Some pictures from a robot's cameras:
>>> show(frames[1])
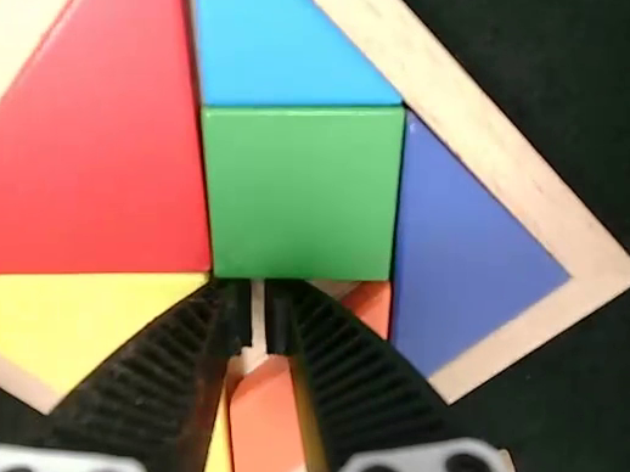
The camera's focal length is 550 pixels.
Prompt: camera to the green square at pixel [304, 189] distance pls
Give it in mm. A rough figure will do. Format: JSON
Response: {"result_mm": 118}

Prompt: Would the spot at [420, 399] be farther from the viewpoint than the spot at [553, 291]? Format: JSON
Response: {"result": false}

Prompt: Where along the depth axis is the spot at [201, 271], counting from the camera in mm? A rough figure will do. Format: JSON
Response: {"result_mm": 130}

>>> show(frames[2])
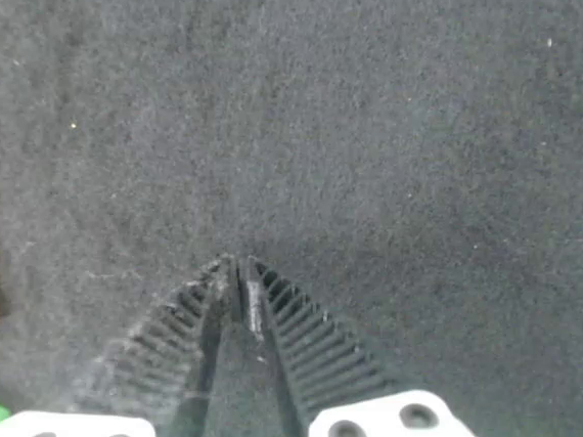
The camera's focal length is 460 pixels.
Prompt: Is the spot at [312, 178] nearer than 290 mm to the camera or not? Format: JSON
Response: {"result": true}

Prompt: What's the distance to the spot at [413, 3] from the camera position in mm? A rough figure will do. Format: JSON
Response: {"result_mm": 138}

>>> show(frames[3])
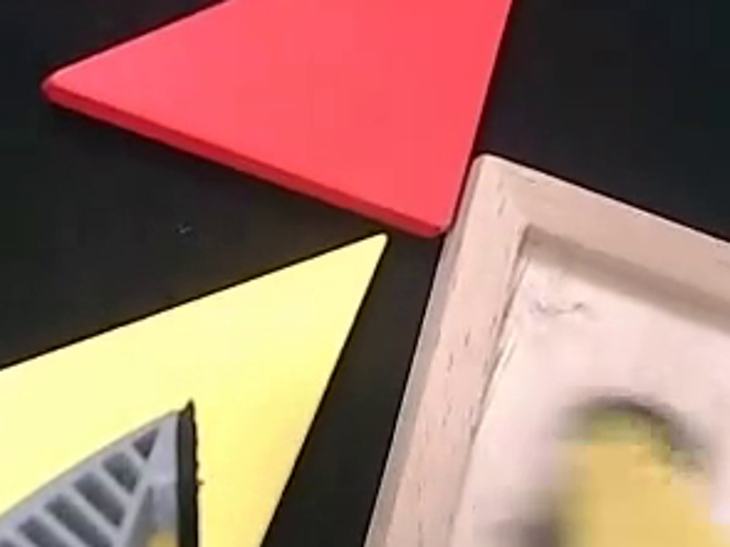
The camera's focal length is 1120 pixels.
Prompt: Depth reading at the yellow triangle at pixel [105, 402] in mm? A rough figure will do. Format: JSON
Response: {"result_mm": 160}

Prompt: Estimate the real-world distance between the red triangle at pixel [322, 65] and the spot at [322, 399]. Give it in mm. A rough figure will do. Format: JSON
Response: {"result_mm": 53}

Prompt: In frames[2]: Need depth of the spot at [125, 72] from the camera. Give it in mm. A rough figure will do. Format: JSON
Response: {"result_mm": 131}

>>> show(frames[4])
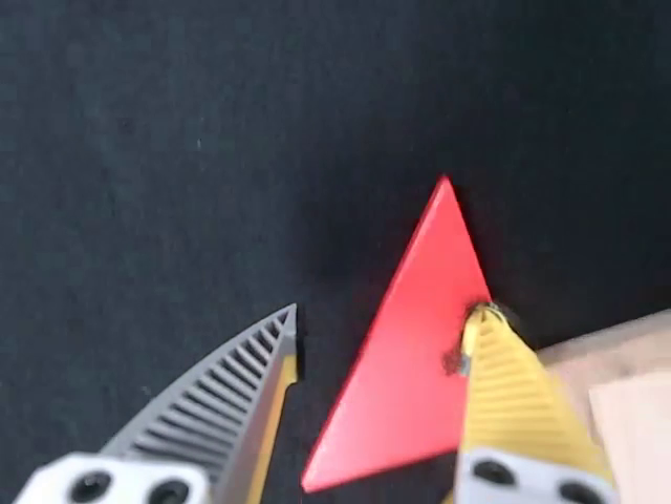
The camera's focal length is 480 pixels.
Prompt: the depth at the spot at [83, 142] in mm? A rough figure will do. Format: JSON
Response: {"result_mm": 121}

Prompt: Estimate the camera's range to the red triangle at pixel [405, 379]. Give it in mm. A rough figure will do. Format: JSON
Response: {"result_mm": 117}

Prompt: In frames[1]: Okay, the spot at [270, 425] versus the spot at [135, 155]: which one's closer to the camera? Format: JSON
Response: {"result": "spot at [135, 155]"}

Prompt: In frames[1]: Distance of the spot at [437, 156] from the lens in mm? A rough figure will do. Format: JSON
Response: {"result_mm": 113}

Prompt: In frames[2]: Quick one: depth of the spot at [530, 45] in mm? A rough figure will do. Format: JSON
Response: {"result_mm": 143}

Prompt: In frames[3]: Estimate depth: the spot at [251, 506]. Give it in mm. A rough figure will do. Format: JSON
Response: {"result_mm": 163}

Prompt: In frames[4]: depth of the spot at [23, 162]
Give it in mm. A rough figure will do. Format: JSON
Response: {"result_mm": 125}

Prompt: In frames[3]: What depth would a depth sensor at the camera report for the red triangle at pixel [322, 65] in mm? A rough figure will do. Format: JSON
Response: {"result_mm": 178}

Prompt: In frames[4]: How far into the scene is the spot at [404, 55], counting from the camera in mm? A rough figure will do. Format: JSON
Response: {"result_mm": 108}

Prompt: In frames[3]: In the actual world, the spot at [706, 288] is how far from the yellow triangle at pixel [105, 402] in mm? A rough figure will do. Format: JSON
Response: {"result_mm": 99}

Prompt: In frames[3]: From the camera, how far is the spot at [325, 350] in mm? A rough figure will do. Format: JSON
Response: {"result_mm": 170}

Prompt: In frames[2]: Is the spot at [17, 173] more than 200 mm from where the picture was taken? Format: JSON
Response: {"result": false}

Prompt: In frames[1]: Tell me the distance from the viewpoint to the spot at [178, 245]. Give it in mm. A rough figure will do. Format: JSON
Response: {"result_mm": 127}

